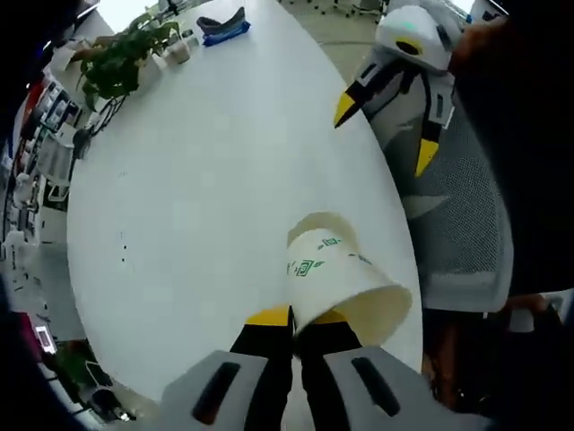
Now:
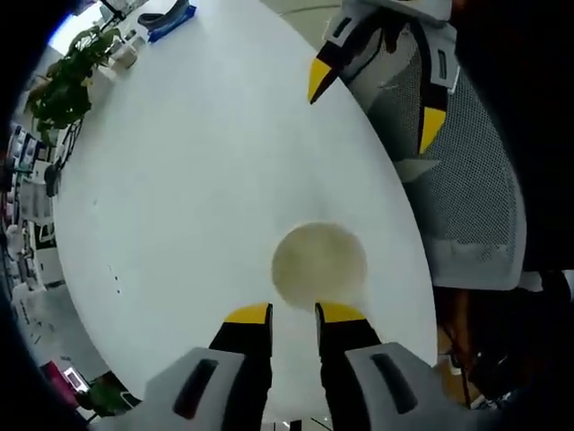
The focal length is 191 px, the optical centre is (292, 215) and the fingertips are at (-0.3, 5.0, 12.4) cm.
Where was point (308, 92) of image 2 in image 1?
[334, 119]
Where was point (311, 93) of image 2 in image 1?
[336, 120]
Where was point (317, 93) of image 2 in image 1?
[341, 120]
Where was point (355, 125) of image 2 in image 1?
[369, 154]
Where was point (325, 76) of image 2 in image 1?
[349, 108]
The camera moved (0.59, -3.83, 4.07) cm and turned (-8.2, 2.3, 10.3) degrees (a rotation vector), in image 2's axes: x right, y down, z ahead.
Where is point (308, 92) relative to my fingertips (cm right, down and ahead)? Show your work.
Same point in image 1: (334, 119)
Lens distortion: too large to triangulate
Depth ≈ 16.9 cm
Right of the camera ≈ 1.8 cm
Down from the camera ≈ -12.8 cm
Offset = (right, down, depth) − fingertips = (1.8, -12.8, 16.9) − (-0.3, 5.0, 12.4) = (2.1, -17.8, 4.5) cm
Between the fingers? no
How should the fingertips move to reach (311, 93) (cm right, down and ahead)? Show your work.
Same point in image 1: (336, 120)
Lens distortion: too large to triangulate
Depth ≈ 16.8 cm
Right of the camera ≈ 2.0 cm
Down from the camera ≈ -12.6 cm
Offset = (right, down, depth) − fingertips = (2.0, -12.6, 16.8) − (-0.3, 5.0, 12.4) = (2.3, -17.6, 4.4) cm
Between the fingers? no
